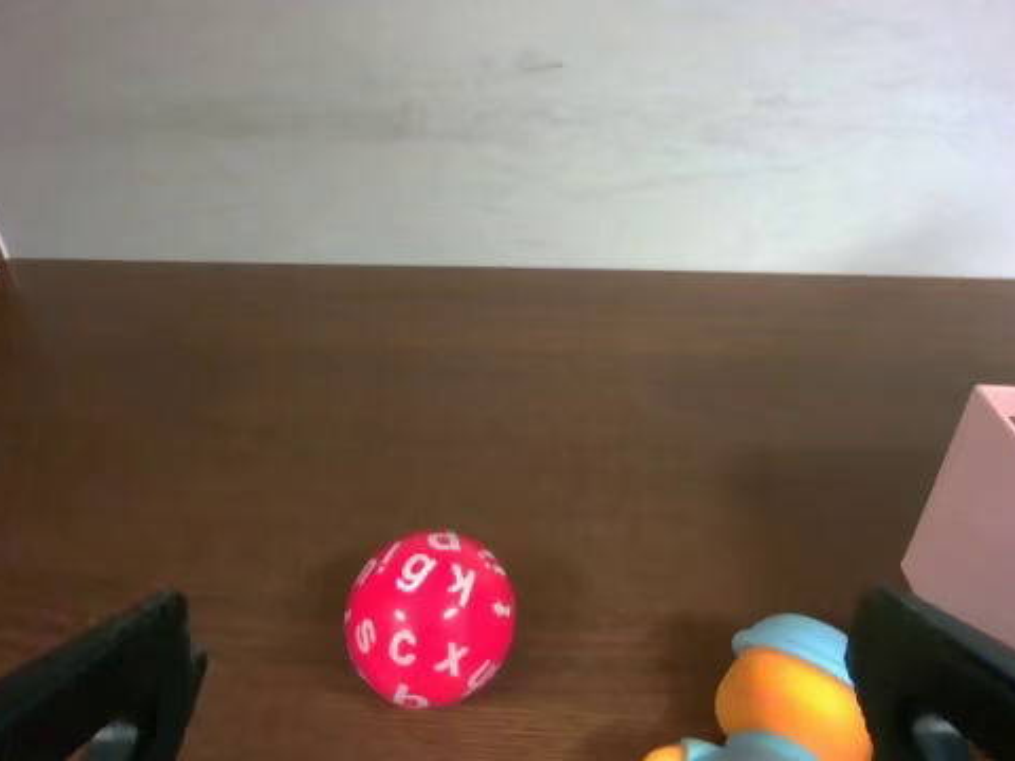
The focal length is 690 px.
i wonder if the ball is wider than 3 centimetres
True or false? True
